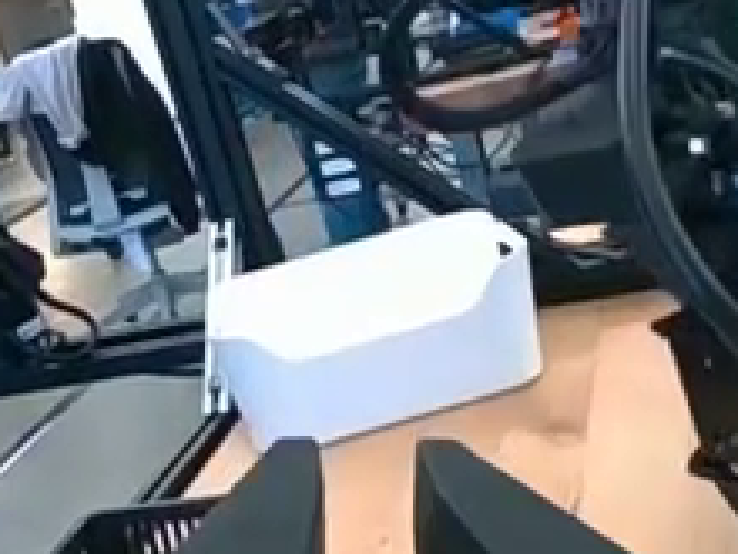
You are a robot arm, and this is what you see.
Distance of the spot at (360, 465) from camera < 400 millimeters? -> No.
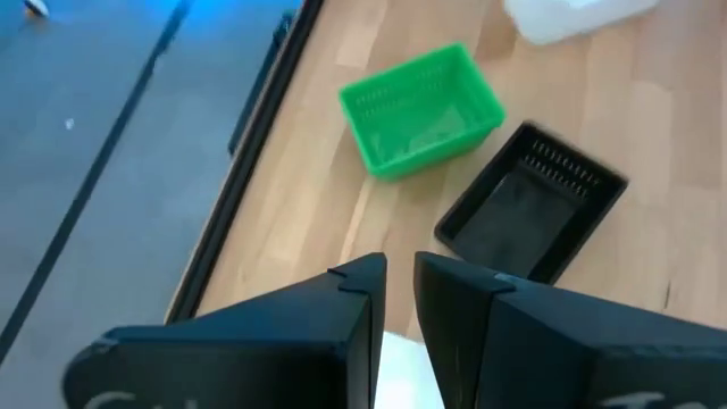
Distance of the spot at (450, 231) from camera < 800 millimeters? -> Yes.
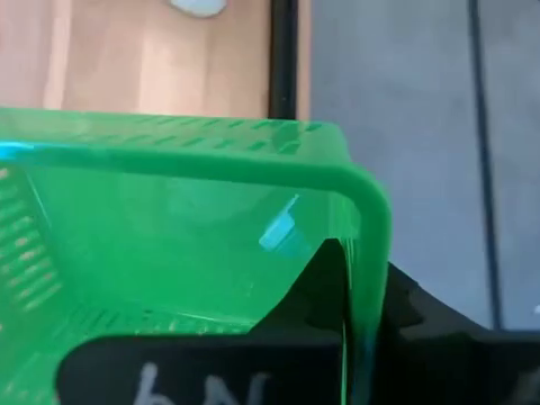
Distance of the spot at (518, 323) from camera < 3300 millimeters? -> Yes.
